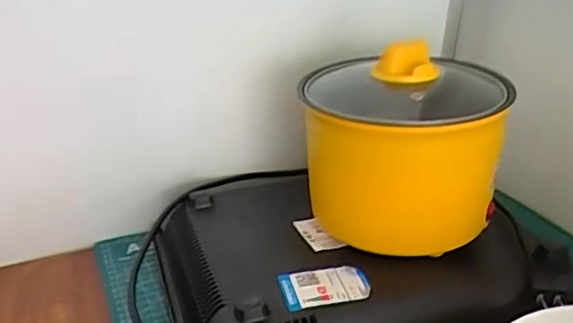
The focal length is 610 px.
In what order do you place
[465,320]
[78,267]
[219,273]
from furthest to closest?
[78,267] > [219,273] > [465,320]

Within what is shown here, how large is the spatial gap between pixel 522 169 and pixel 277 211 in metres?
0.325

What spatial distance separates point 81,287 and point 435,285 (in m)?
0.311

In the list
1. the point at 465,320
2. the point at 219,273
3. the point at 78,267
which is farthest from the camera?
the point at 78,267

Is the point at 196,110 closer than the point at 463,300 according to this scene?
No

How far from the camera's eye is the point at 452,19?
0.684 m

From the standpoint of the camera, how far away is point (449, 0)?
0.663 metres

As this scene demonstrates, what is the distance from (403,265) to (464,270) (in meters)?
0.049

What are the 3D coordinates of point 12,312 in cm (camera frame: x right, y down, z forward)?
(-23.7, 13.1, 52.9)

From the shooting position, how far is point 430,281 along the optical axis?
48.1 centimetres

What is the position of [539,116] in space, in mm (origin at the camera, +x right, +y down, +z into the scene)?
(324, -58, 783)

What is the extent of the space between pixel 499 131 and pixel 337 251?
0.162m

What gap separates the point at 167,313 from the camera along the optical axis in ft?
1.714

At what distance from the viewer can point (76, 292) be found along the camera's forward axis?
0.546 metres

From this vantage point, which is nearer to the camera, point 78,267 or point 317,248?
point 317,248

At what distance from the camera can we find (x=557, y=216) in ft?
2.355

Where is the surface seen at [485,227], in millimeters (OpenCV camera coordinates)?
(167, 55, 511)

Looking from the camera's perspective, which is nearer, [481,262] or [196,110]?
[481,262]

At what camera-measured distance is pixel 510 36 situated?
670 mm

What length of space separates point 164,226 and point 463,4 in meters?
0.403

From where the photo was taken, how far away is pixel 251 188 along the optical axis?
0.623 metres

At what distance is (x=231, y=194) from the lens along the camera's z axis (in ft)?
1.983

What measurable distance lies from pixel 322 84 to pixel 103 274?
0.265 metres
